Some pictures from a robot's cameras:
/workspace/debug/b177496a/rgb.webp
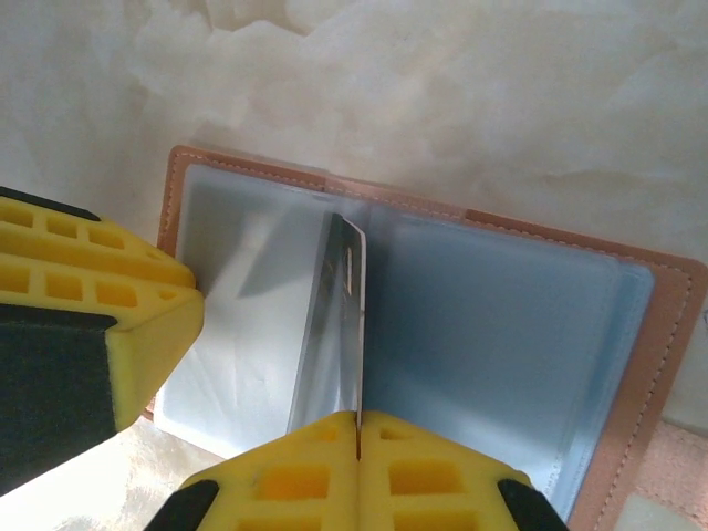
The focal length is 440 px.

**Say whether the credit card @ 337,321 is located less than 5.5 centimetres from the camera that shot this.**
no

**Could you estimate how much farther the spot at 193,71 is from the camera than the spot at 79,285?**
About 3.8 centimetres.

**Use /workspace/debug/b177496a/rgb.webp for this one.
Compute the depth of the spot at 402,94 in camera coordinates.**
12.1 centimetres from the camera.

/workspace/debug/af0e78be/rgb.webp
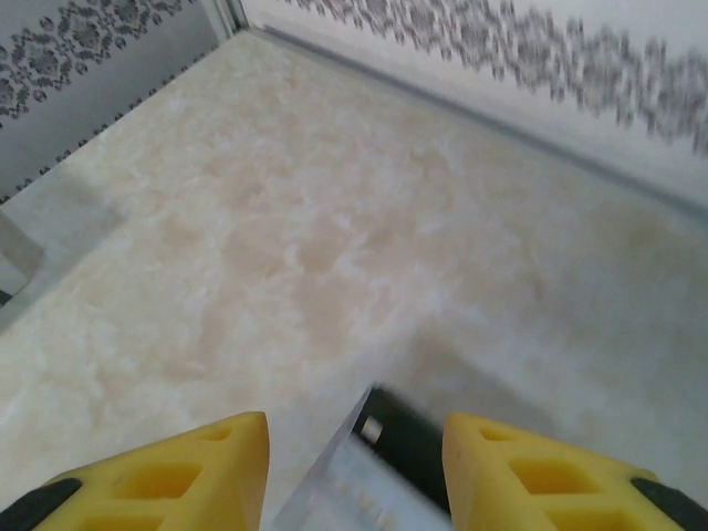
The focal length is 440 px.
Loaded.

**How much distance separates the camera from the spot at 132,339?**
The camera is 37.3 centimetres from the spot at 132,339.

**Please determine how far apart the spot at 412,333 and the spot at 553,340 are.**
Estimated: 10.3 centimetres.

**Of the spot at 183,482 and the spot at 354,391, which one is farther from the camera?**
The spot at 354,391 lies farther out.

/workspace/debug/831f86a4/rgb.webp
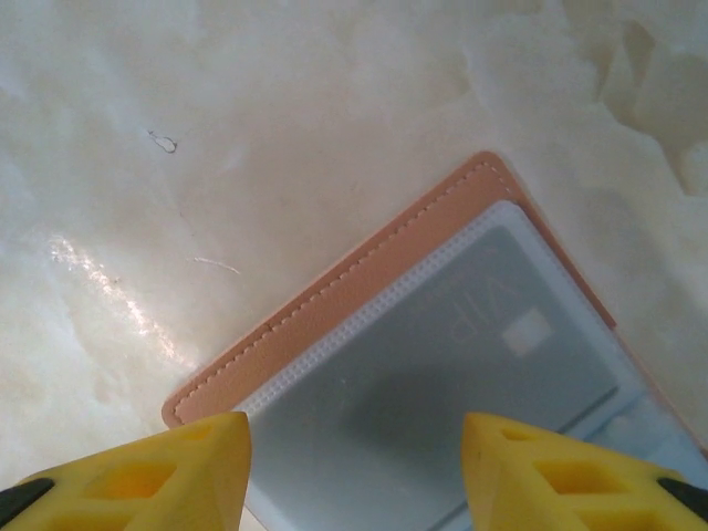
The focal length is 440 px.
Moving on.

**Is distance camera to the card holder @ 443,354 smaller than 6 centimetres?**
no

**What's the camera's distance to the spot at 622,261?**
It's 11.4 centimetres away.

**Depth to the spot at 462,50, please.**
It's roughly 10.7 centimetres from the lens.

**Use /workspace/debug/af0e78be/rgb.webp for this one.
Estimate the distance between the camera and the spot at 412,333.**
Depth: 33.6 centimetres.

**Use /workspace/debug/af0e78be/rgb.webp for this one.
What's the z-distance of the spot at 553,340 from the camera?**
31.6 centimetres from the camera.

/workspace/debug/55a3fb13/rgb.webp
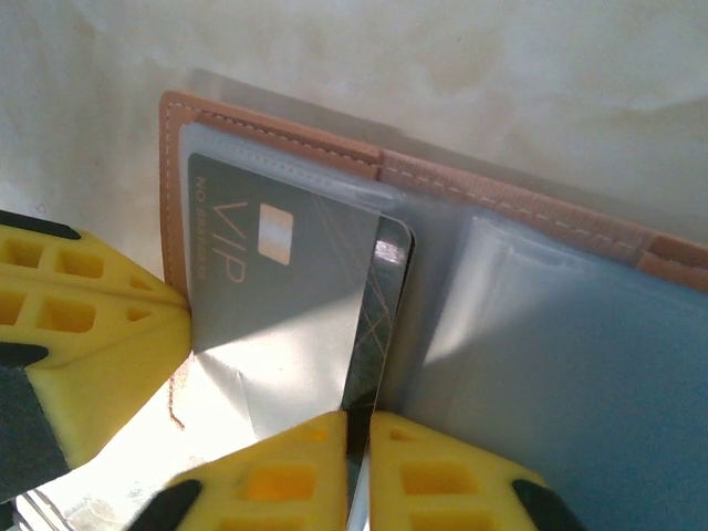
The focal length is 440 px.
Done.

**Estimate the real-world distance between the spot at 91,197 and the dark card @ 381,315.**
It comes to 11.6 centimetres.

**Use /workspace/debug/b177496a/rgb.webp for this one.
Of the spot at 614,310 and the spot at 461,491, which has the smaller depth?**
The spot at 461,491, it seems.

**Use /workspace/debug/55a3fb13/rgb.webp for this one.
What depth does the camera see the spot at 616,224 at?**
6.3 centimetres, roughly.

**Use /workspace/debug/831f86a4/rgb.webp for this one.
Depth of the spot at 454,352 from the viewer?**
Roughly 10.5 centimetres from the viewpoint.

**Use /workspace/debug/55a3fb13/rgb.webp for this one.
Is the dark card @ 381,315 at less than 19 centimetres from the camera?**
yes

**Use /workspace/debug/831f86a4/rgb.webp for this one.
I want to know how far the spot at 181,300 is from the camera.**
Somewhere near 11.1 centimetres.

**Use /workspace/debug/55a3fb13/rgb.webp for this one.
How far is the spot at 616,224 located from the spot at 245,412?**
roughly 9.5 centimetres

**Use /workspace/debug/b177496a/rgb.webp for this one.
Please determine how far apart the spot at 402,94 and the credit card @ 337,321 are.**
Somewhere around 6.7 centimetres.

